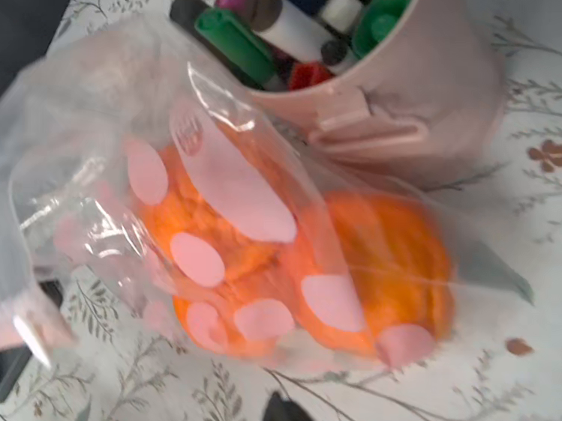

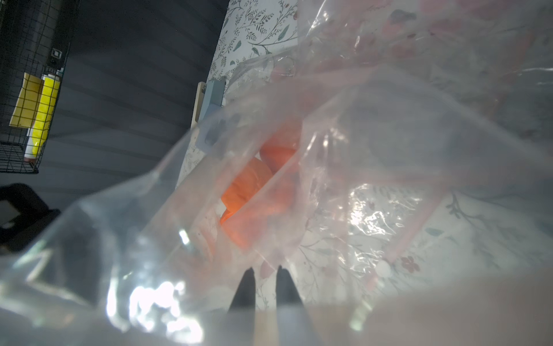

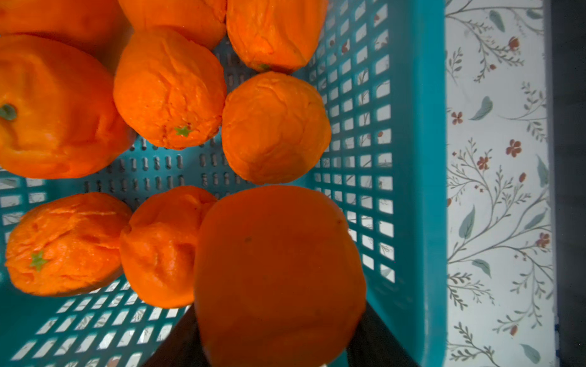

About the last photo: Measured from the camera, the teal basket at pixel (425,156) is 4 inches away.
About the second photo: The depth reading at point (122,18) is 17 inches.
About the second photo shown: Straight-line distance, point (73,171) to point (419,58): 27 inches.
